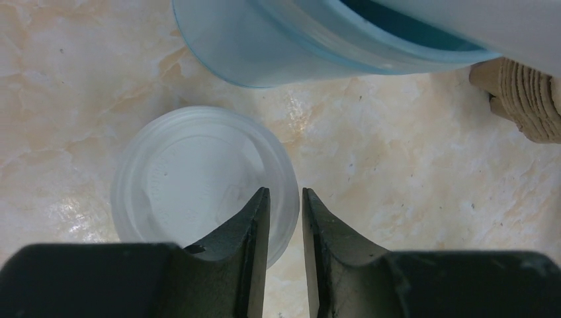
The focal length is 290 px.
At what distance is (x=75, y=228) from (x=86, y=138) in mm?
59

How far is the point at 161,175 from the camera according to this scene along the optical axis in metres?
0.15

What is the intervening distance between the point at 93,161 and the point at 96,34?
2.97 inches

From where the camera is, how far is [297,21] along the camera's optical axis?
58 millimetres

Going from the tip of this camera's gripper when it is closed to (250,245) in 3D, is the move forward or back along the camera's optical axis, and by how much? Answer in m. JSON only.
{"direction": "back", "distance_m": 0.067}

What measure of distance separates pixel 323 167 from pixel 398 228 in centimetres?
10.3

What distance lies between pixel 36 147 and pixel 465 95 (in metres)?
0.33

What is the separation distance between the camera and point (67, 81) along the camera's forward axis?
0.16 meters

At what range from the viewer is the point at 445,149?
267 mm

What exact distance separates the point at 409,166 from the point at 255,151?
16.3 centimetres

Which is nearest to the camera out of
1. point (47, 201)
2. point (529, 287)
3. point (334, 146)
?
point (529, 287)

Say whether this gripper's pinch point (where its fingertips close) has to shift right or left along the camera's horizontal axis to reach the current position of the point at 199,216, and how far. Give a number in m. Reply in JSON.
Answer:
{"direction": "left", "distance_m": 0.047}

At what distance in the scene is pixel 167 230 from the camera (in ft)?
0.49

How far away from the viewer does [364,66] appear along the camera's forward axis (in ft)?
0.22

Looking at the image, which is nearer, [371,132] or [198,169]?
[198,169]

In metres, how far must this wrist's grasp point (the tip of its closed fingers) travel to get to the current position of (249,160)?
0.03

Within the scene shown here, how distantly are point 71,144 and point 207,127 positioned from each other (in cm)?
9.1

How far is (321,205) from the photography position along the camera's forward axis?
0.12 m

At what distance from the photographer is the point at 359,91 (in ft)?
0.74

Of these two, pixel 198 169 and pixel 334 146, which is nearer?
pixel 198 169

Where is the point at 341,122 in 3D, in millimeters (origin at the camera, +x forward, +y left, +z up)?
(226, -45, 29)

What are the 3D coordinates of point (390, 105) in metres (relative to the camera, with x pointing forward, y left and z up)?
(0.238, -0.088, 0.045)

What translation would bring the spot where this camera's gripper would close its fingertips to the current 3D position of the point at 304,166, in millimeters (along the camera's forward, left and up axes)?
(74, -15, 13)

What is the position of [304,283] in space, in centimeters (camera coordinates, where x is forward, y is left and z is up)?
(24.6, -1.7, -10.8)

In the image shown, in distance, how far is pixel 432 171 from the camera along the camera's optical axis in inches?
10.52

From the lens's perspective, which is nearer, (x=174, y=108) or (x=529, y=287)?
(x=529, y=287)

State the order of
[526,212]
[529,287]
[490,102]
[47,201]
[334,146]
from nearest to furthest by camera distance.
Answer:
[529,287] < [47,201] < [334,146] < [490,102] < [526,212]
